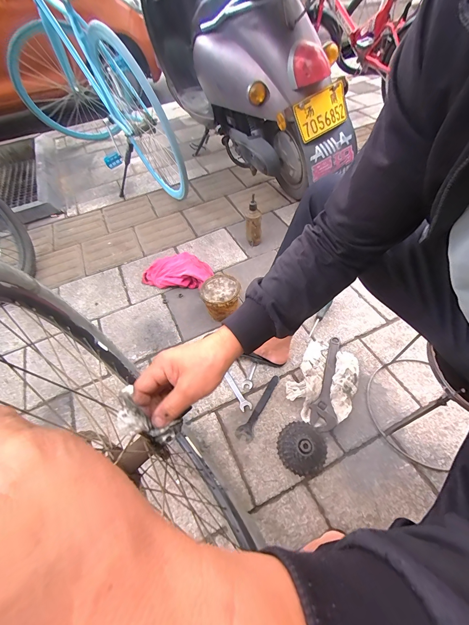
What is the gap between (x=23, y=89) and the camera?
1520 millimetres

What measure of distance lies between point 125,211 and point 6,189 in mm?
836

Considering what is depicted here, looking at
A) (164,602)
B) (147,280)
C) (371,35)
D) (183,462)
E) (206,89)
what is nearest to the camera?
(164,602)

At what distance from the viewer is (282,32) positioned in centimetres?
83.2

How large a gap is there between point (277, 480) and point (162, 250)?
3.165 ft

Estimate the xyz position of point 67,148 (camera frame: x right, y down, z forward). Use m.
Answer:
(-1.140, -1.116, 1.837)

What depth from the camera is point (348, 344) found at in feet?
2.798

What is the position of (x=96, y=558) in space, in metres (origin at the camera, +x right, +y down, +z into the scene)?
(-0.040, 0.072, 0.079)

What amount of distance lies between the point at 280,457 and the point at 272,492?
0.252ft

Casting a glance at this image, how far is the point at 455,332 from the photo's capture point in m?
0.419

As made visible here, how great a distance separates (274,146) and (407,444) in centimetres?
120.1

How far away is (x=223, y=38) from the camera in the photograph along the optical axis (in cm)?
90.8

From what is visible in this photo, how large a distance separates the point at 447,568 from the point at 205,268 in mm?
1009

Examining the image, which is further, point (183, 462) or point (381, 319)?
point (381, 319)

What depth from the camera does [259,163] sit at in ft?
3.949

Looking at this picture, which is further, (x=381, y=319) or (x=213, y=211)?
(x=213, y=211)

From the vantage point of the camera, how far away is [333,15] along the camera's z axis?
184.5 centimetres

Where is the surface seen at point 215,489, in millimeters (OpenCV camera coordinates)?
(-42, 384, 585)

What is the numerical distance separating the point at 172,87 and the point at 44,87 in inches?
29.38

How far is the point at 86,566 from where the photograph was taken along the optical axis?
0.076 meters

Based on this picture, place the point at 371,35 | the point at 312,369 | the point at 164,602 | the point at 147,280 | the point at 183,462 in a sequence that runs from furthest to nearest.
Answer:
the point at 371,35 > the point at 147,280 > the point at 312,369 > the point at 183,462 > the point at 164,602

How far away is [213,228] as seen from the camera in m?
1.254
